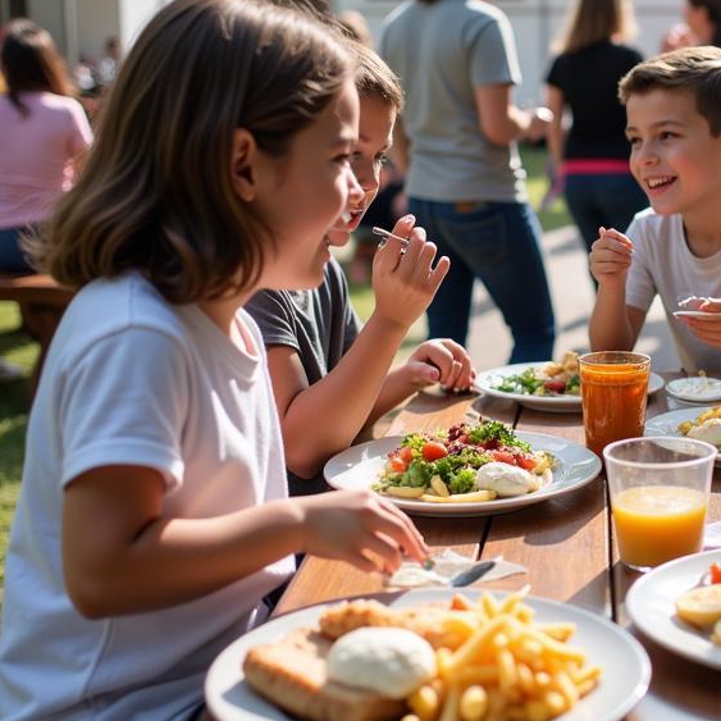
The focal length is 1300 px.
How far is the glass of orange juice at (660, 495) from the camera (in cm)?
212.5
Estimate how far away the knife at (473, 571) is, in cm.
205.9
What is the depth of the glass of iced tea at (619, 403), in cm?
277.0
